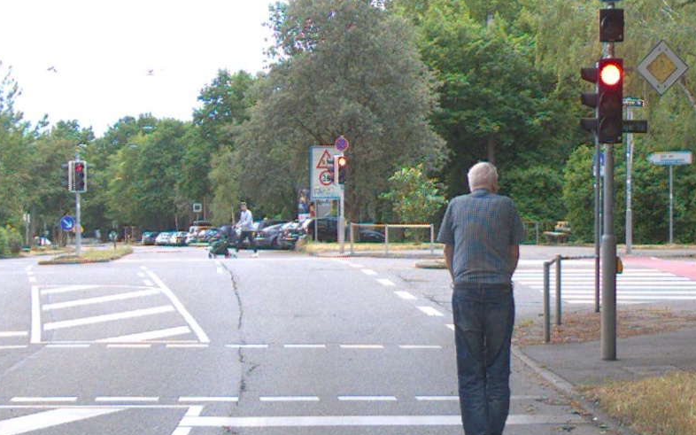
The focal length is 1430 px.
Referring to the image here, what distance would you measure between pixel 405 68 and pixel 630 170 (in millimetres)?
15176

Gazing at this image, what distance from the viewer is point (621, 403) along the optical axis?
11.1 meters

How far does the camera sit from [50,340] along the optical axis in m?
18.0

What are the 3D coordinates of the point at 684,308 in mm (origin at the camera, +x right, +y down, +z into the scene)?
(5460, 1411, 22891)

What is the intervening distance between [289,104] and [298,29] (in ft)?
10.6

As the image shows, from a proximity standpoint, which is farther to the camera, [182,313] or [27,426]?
[182,313]

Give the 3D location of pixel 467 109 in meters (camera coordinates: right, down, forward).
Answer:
(5.45, -4.71, 65.15)

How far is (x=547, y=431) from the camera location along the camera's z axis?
1073 centimetres

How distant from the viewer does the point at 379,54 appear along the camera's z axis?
180 feet

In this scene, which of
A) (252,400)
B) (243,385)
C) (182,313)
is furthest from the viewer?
(182,313)

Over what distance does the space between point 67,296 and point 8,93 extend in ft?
139

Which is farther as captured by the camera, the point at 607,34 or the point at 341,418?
the point at 607,34

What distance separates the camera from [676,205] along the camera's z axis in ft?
152

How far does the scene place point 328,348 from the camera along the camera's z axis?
1719cm

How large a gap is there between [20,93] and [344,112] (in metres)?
19.6

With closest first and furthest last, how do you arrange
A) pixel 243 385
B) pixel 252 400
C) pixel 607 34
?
pixel 252 400, pixel 243 385, pixel 607 34

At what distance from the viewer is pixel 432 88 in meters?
58.8

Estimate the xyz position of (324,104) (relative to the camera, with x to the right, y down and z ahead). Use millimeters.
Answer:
(-884, -4132, 55067)

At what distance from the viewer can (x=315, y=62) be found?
55270 mm

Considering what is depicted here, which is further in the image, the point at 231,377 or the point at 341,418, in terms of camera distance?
the point at 231,377

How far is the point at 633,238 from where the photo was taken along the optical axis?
4794 centimetres

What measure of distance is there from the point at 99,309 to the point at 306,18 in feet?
113

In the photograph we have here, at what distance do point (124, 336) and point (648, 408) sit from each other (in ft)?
32.0
